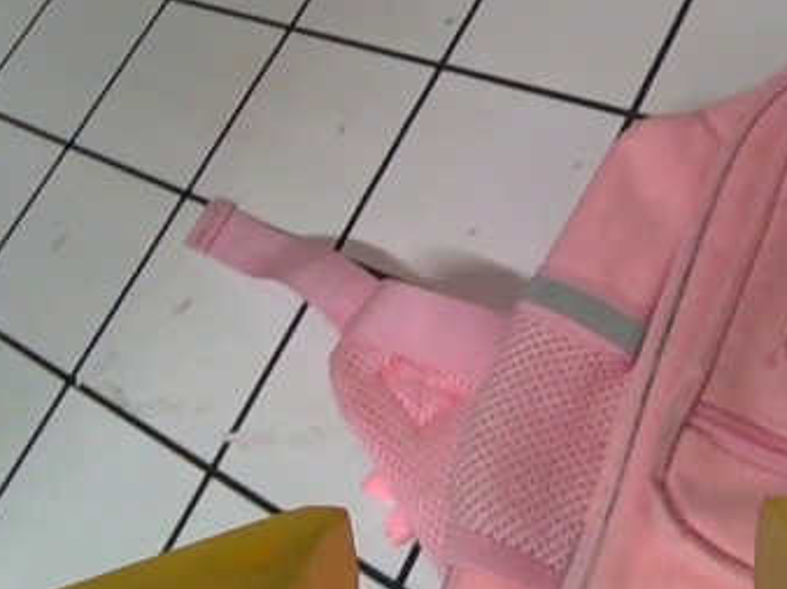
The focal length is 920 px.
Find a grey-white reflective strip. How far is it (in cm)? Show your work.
Location: (548, 294)
Endpoints: (529, 283), (641, 340)
Span in pixels = √((641 - 529)² + (340 - 283)²) = 126 px
True span ≈ 4.2 cm
Distance = focal length × true span / span in pixels = 920 × 4.2 / 126 = 30.7 cm
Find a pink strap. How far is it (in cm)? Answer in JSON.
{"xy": [229, 236], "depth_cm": 42.4}
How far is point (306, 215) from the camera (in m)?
0.41
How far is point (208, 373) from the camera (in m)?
0.39
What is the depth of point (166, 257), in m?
0.43
